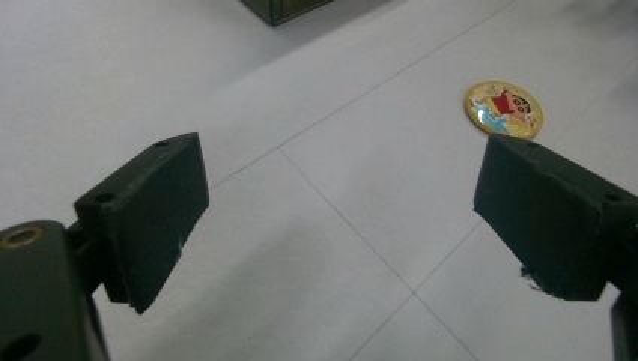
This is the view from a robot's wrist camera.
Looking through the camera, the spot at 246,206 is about 15 cm away.
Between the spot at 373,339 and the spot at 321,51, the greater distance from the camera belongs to the spot at 321,51.
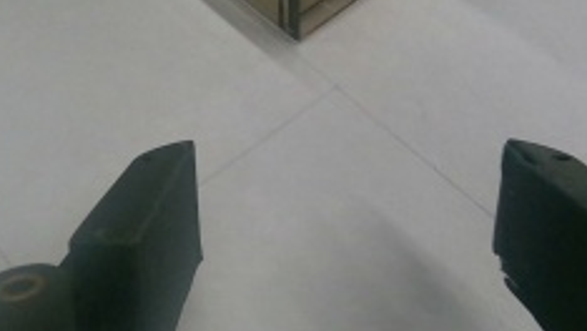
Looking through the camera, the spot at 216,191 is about 14 cm away.
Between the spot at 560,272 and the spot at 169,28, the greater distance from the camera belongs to the spot at 169,28.
